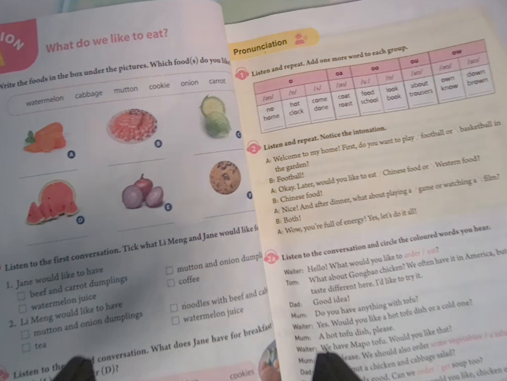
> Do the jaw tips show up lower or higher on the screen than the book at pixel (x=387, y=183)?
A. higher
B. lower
B.
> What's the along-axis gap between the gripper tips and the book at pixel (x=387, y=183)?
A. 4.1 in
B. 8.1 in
A.
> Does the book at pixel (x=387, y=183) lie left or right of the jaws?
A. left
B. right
B.
